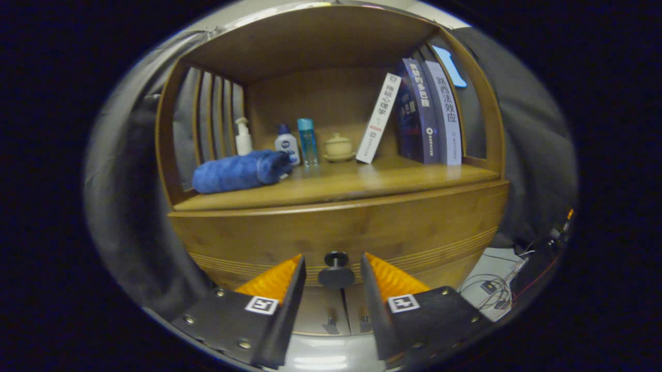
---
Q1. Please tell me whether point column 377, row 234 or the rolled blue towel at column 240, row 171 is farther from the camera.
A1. rolled blue towel at column 240, row 171

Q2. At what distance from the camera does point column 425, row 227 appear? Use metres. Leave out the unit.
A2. 0.173

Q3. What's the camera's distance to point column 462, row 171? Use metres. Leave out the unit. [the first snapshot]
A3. 0.201

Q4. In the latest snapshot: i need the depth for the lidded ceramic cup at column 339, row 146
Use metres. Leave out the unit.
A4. 0.388

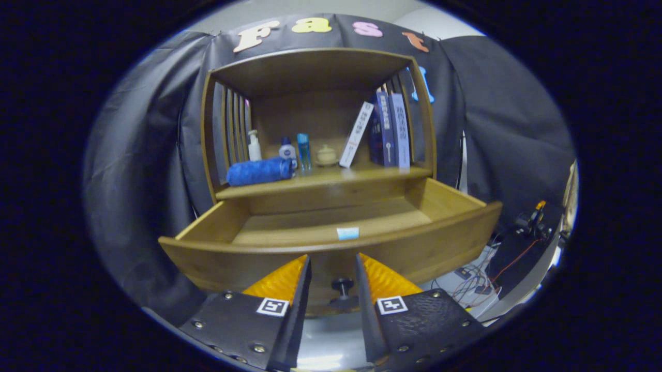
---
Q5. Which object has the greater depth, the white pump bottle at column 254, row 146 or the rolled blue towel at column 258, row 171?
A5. white pump bottle

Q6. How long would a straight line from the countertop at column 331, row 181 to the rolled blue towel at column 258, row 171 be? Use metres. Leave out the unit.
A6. 0.179

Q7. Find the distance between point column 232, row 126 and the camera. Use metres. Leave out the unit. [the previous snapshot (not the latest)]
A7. 0.374

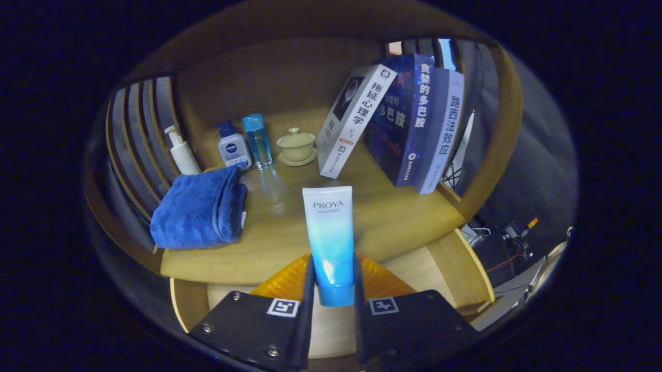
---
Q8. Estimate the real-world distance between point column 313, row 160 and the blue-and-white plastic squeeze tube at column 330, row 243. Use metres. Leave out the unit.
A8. 0.275

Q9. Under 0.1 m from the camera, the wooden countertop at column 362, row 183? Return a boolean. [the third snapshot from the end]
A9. false

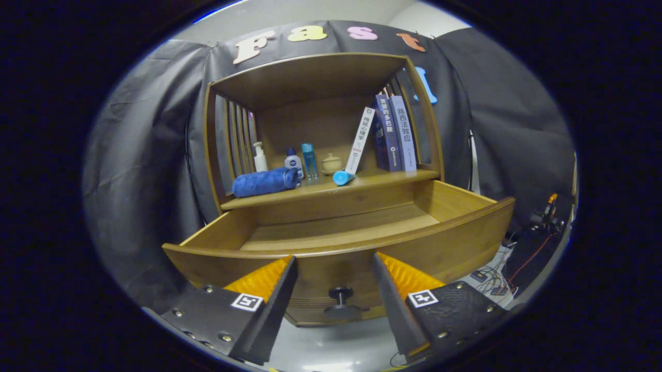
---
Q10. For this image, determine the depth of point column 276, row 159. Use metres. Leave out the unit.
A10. 0.650

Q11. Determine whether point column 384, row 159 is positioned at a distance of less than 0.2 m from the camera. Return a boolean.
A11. false

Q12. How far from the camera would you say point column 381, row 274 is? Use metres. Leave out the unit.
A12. 0.108

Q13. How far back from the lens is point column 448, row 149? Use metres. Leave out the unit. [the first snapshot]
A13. 0.244

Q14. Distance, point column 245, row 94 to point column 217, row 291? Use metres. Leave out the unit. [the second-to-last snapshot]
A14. 0.491

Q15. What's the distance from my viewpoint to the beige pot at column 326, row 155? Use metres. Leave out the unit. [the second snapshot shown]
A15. 0.563

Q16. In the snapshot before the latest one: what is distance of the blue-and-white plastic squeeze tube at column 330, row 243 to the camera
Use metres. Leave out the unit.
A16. 0.125

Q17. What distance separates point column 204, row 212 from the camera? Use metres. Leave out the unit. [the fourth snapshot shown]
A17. 0.618

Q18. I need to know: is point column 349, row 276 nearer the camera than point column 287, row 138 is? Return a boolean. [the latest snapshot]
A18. true

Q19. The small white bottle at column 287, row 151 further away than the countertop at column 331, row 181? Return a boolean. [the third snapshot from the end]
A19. true

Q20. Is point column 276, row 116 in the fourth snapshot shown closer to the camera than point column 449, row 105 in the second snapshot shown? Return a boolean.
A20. true

